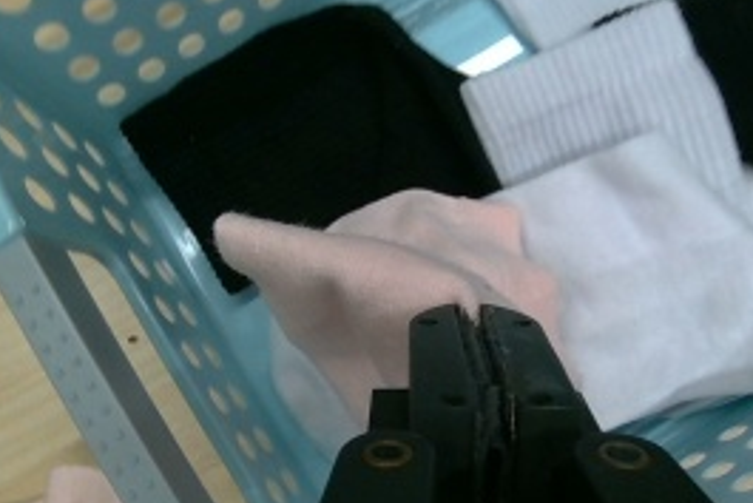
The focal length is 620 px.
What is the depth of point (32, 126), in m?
0.163
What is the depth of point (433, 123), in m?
0.200
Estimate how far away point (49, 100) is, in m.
0.180
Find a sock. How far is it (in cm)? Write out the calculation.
Pixel: (313, 123)
Edge pixels: (169, 192), (460, 79)
Apparent span = √((460 - 169)² + (192 - 79)²) = 312 px
Physical span ≈ 10.3 cm
Distance = focal length × physical span / apparent span = 620 × 10.3 / 312 = 20.5 cm
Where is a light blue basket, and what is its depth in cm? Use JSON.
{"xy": [21, 63], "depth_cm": 16.5}
